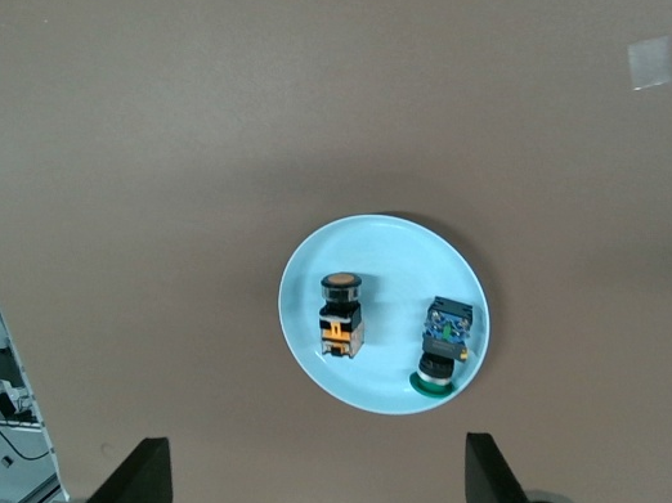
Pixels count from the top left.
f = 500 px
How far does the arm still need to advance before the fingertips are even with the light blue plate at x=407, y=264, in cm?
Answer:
Roughly 26.0 cm ahead of the tips.
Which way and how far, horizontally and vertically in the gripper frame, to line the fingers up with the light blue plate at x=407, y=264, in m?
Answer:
It's 0.056 m to the right and 0.033 m up.
